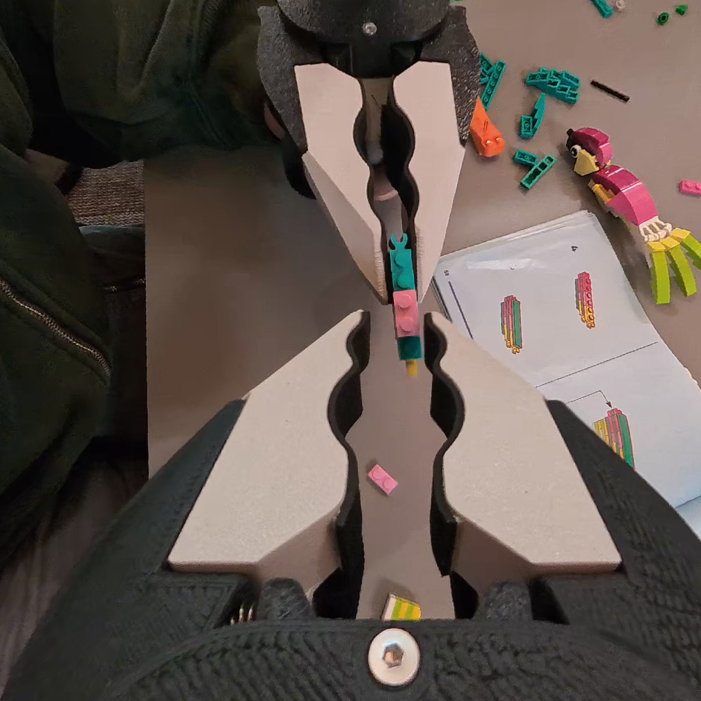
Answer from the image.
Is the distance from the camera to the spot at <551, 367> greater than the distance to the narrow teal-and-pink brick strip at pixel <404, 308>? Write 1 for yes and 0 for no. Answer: 1
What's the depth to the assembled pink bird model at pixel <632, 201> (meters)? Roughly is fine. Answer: Close to 0.27 m.
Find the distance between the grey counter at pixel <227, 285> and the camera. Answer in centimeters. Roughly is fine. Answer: Its depth is about 28 cm.
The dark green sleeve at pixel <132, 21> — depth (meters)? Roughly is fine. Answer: I'd say 0.25 m.
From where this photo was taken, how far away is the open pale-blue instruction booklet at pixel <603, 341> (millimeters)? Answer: Its depth is about 263 mm.
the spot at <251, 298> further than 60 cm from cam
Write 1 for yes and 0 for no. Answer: 0
